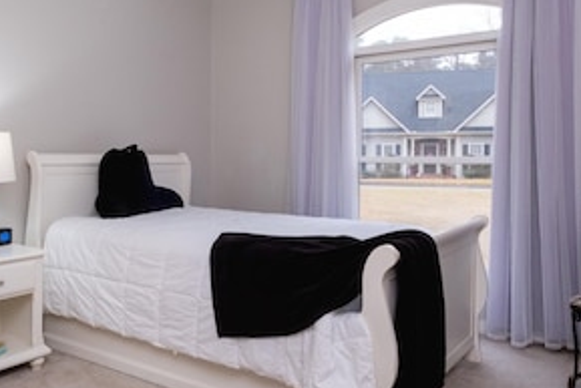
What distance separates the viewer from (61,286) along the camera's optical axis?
3060 millimetres

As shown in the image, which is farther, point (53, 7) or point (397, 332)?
point (53, 7)

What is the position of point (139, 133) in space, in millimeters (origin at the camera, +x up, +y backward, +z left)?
(474, -4292, 1195)

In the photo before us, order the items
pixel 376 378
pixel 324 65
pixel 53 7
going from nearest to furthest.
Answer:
pixel 376 378
pixel 53 7
pixel 324 65

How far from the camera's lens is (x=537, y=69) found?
3.81 metres

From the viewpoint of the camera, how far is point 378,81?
15.1ft

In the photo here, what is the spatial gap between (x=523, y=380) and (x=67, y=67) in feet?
10.7

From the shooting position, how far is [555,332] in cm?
379

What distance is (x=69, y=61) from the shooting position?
3.64m

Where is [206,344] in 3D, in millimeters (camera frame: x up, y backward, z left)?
(-679, -2556, 397)

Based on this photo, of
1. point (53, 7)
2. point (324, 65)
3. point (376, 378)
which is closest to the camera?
point (376, 378)

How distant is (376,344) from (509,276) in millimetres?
2031

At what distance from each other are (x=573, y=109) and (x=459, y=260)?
1252 millimetres

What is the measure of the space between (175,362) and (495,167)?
7.90 feet

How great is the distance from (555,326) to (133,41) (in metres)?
3.38

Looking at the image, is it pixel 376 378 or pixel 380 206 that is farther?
pixel 380 206

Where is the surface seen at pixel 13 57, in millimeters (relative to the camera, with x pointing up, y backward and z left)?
(852, -3239, 1723)

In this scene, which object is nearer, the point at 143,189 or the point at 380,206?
the point at 143,189

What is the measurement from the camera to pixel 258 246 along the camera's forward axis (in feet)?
8.00

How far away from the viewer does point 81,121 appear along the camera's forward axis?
376cm

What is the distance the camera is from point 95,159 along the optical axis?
367cm

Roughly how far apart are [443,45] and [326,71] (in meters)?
0.81

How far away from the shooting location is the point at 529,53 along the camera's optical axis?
3.83m
